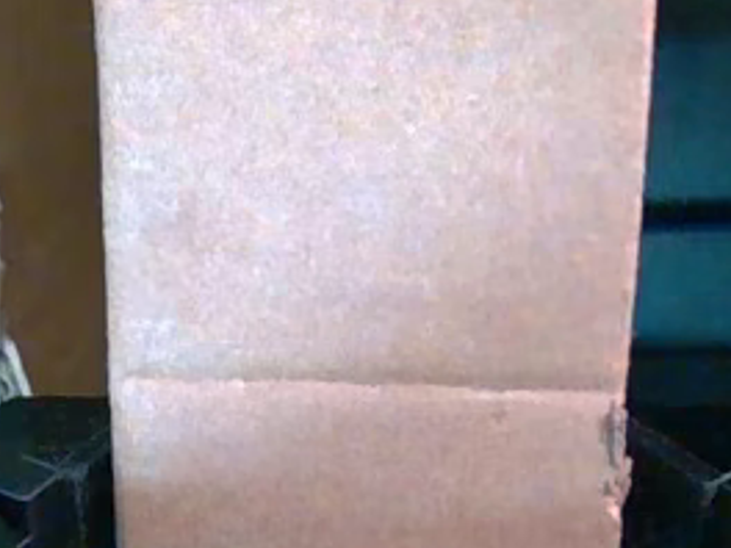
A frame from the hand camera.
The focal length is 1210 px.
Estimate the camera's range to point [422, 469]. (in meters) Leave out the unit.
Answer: 0.128
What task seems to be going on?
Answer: The gripper seems to be grasping or handling a piece of cardboard packaging.
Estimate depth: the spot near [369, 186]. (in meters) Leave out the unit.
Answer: 0.121
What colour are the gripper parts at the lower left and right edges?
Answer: Black
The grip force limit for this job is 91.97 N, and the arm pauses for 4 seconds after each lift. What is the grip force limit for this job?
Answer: The grip force limit is 91.97 N.
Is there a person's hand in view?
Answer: No
